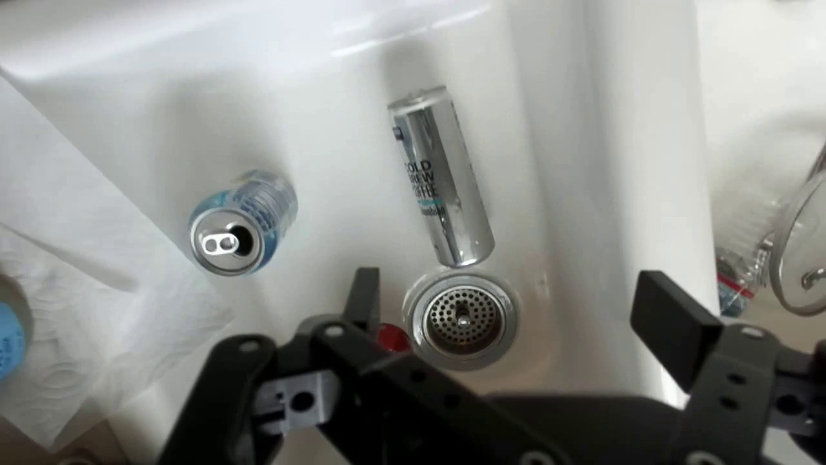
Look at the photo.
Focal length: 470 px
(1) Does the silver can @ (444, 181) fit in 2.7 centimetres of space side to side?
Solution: No
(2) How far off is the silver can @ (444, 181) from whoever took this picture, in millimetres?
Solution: That's 406 millimetres.
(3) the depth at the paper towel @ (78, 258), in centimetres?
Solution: It's about 27.3 centimetres away.
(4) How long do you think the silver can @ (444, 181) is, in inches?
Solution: Roughly 6.3 inches.
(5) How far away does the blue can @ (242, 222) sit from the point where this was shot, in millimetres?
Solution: Its depth is about 344 millimetres.
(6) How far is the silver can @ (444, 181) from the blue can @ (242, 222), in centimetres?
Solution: ~16.7 centimetres
